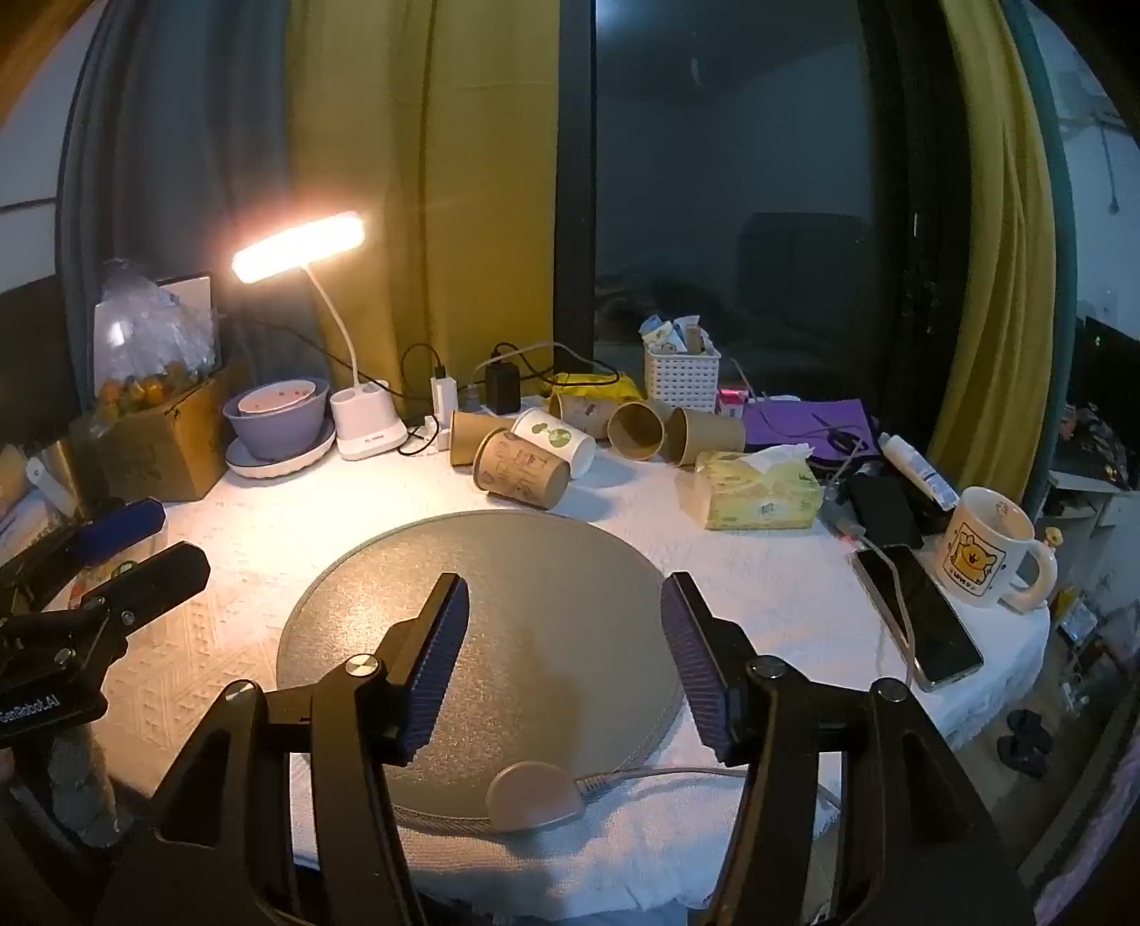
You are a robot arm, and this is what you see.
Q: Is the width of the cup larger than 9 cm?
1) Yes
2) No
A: 2
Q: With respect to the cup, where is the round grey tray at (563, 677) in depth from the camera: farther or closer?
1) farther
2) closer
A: 2
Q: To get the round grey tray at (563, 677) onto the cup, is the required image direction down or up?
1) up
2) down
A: 1
